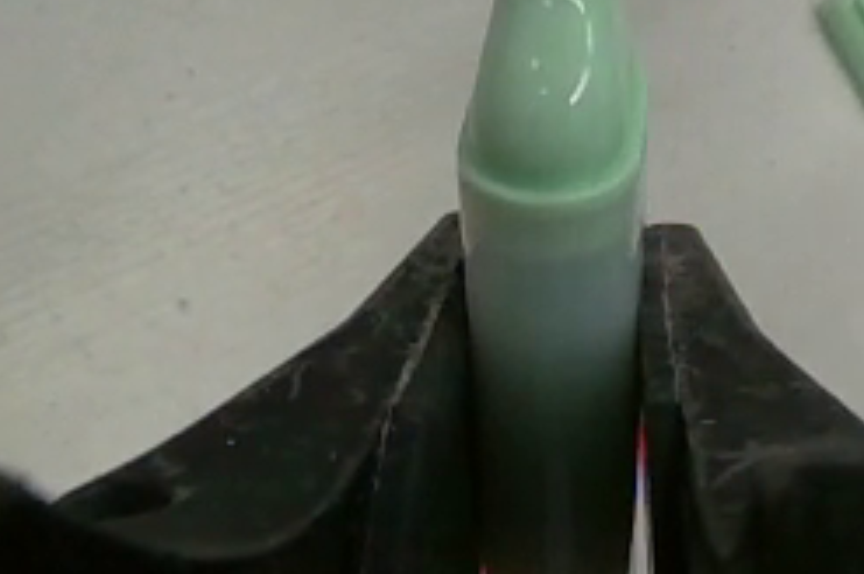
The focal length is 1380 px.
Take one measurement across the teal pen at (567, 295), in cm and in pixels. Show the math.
Real span ≈ 1.4 cm
Endpoints: (466, 293), (637, 297)
Span in pixels = √((637 - 466)² + (297 - 293)²) = 171 px
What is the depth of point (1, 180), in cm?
31.5
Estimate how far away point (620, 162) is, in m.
0.106
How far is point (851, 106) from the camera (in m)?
0.434
